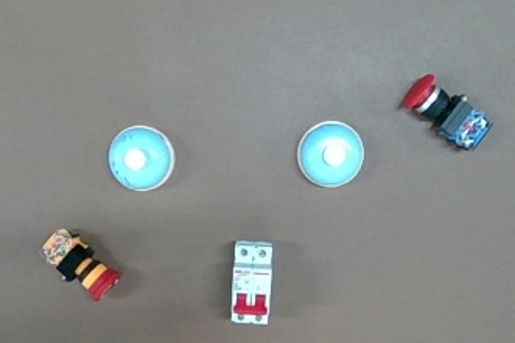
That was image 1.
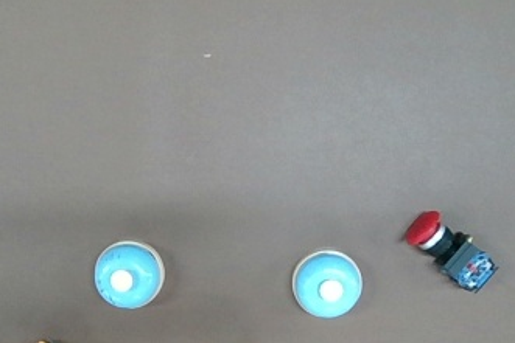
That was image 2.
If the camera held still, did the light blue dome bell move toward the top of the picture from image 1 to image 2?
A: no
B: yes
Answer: A
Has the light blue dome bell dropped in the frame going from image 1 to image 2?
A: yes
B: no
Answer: A
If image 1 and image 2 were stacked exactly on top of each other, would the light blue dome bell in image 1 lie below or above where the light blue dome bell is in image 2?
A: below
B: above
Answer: B
